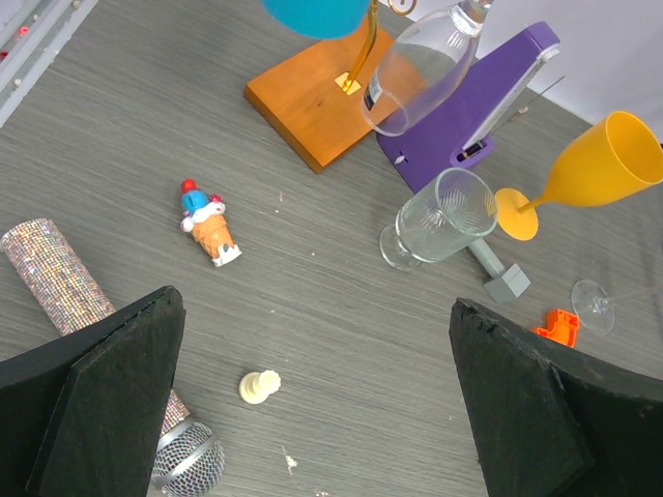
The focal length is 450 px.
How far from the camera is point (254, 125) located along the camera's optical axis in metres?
0.475

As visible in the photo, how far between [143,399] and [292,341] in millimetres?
296

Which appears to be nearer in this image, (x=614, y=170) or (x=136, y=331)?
(x=136, y=331)

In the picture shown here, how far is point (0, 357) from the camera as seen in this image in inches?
12.42

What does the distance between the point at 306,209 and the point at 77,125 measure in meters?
0.224

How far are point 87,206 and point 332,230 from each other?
227 millimetres

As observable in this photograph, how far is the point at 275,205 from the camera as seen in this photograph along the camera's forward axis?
0.450 m

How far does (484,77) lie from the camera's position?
1.390 ft

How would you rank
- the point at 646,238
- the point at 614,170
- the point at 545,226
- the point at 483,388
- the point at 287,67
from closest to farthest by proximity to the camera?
the point at 483,388 → the point at 614,170 → the point at 287,67 → the point at 545,226 → the point at 646,238

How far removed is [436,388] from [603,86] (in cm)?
57.6

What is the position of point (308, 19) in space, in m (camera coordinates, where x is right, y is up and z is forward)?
(-0.018, 0.171, 0.333)

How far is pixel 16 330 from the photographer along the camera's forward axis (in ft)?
1.065

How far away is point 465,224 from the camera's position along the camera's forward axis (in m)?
0.404

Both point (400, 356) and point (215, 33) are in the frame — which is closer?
point (400, 356)

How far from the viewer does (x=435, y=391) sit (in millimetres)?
444

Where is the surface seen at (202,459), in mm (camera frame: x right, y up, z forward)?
(-88, -143, 301)

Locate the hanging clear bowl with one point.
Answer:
(412,67)

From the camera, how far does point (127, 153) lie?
1.340 feet
